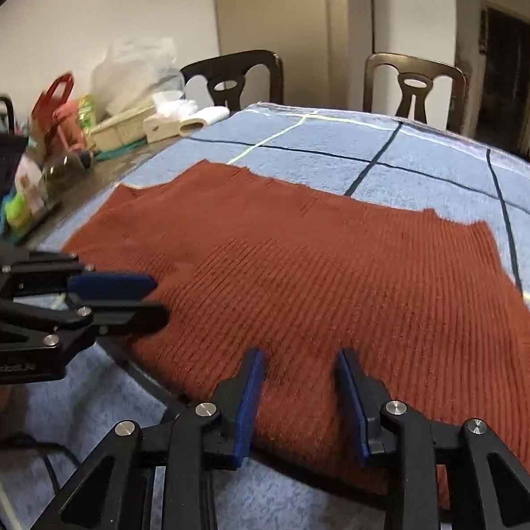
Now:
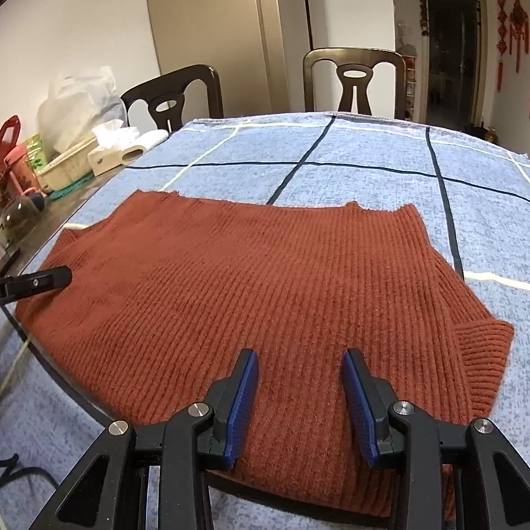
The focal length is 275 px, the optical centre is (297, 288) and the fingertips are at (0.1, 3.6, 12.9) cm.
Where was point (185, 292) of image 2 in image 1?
[270, 267]
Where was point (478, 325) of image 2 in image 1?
out of view
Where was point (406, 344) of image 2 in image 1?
[484, 348]
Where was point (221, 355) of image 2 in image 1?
[307, 333]
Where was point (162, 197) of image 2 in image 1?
[232, 171]
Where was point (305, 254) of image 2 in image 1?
[391, 250]
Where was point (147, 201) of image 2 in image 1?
[215, 172]
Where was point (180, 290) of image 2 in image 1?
[264, 265]
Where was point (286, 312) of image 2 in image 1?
[376, 301]
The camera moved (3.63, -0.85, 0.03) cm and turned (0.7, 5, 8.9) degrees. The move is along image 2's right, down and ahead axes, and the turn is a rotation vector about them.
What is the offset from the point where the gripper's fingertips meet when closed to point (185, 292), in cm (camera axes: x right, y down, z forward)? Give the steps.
In image 1: (270, 267)
Lens distortion: too large to triangulate
Depth by eye ~ 15.4 cm
Right of the camera ~ -6.7 cm
Down from the camera ~ 0.2 cm
Offset = (right, down, depth) - fingertips = (-6.7, 0.2, 15.4) - (0.1, 3.6, 12.9) = (-6.8, -3.4, 2.5) cm
Would the fingertips close on that exact spot? no
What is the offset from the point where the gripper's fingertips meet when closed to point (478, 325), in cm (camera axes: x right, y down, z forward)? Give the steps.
In image 1: out of view, so can't triangulate
Depth by eye ~ 12.1 cm
Right of the camera ~ 9.5 cm
Down from the camera ~ 2.0 cm
Offset = (right, down, depth) - fingertips = (9.5, 2.0, 12.1) - (0.1, 3.6, 12.9) = (9.4, -1.6, -0.8) cm
Would the fingertips close on that exact spot? no
